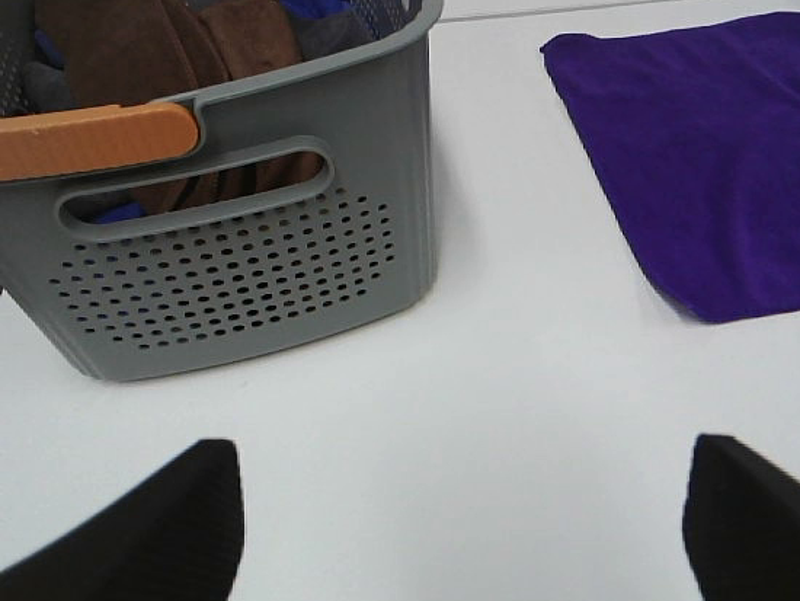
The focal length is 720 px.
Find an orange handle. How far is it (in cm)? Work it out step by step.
Pixel: (96, 138)
Endpoints: (94, 108), (101, 170)
Size in pixels = √((101 - 94)² + (170 - 108)²) = 62 px
Actual size ≈ 2.4 cm
Distance from the camera = focal length × actual size / size in pixels = 720 × 2.4 / 62 = 27.9 cm
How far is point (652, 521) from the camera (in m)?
0.369
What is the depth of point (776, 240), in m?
0.494
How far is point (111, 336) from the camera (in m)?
0.387
